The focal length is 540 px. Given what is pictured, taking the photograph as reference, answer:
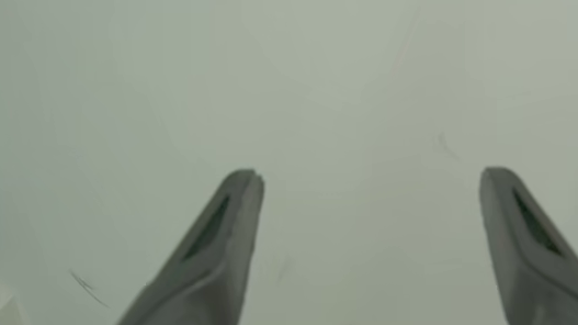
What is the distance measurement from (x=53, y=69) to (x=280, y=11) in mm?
267

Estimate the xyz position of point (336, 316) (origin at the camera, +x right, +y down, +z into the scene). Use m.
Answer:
(0.065, 0.208, 0.730)

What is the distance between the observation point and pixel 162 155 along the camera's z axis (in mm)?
661

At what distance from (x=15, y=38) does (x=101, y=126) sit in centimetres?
13.0

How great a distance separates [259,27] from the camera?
58.7 cm

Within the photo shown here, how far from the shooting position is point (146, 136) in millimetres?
654

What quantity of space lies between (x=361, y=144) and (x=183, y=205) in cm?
23.3

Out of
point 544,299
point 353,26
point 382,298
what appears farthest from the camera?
point 382,298

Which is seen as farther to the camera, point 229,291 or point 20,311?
point 20,311

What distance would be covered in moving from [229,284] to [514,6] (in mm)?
555

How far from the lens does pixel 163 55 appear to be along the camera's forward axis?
612 millimetres

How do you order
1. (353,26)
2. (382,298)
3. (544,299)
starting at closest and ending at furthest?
(544,299), (353,26), (382,298)

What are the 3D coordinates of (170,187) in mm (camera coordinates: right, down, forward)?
(-142, 30, 677)

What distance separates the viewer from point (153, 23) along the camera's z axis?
59.9 cm

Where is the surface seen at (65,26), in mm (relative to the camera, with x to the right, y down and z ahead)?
(-243, -149, 612)

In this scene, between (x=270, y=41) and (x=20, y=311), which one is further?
(x=20, y=311)

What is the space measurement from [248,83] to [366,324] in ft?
1.193

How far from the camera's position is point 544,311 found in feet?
0.251

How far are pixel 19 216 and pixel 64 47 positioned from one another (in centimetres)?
23.5

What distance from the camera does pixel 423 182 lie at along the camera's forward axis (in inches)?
25.11

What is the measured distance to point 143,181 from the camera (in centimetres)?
67.7

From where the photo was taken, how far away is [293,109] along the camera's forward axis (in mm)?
620
